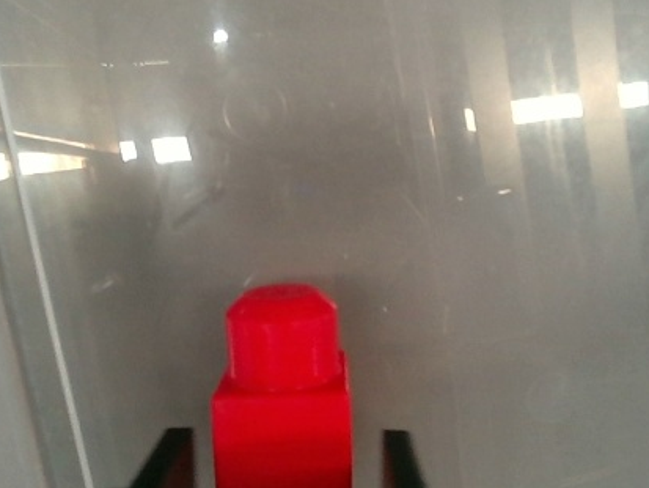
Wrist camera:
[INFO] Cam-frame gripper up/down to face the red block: up
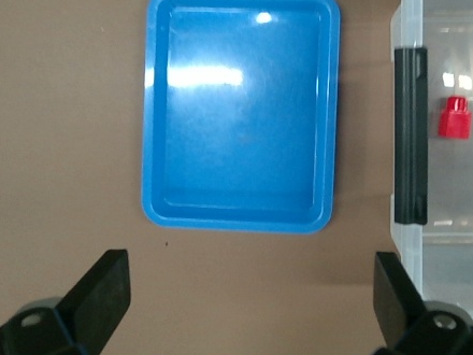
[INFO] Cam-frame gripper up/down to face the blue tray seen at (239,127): up
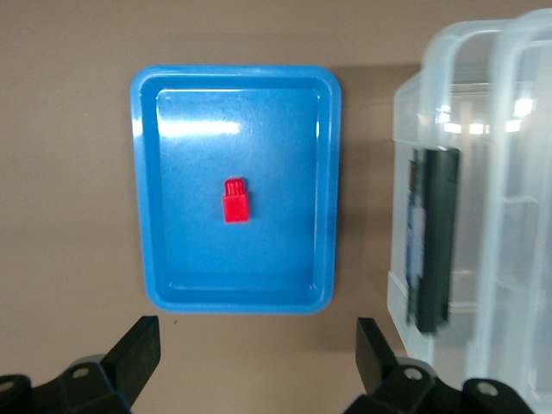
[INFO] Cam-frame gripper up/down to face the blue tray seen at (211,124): up
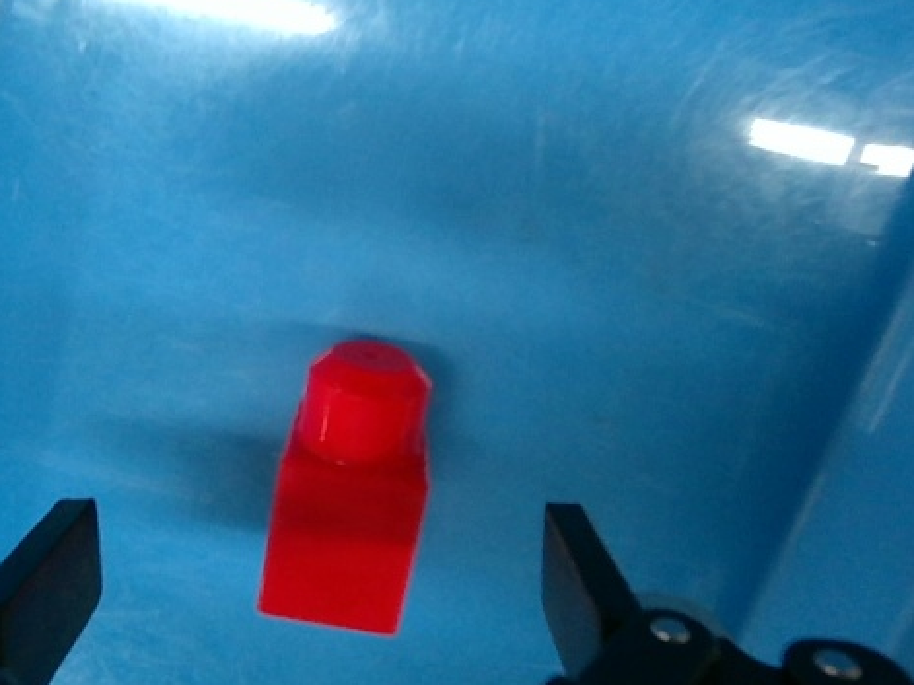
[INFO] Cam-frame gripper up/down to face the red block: up
